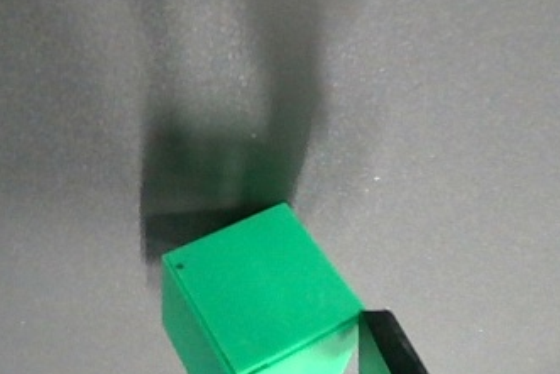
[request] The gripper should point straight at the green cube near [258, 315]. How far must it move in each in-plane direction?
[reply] That's 2.1 cm to the right and 1.8 cm up.
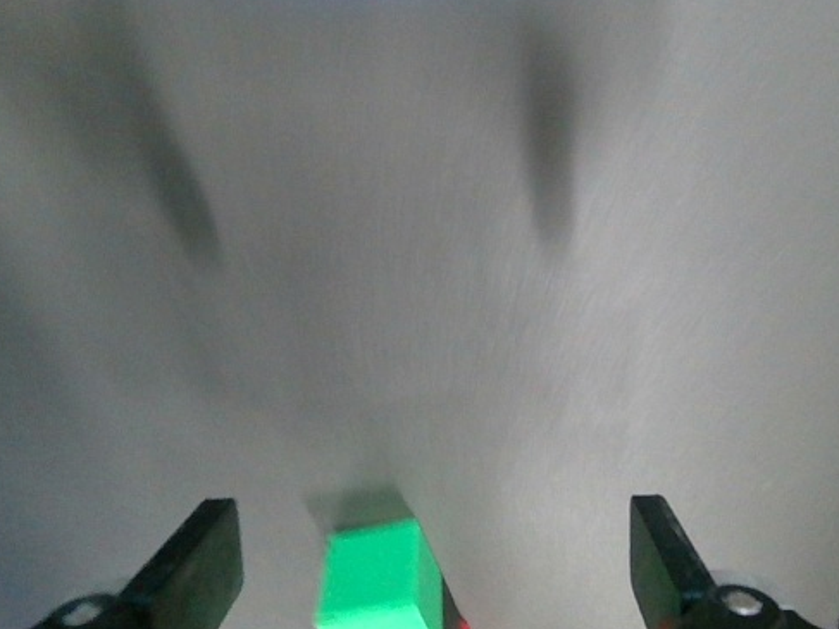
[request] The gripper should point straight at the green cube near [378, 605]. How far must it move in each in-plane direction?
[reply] That's 2.2 cm to the left and 4.2 cm down.
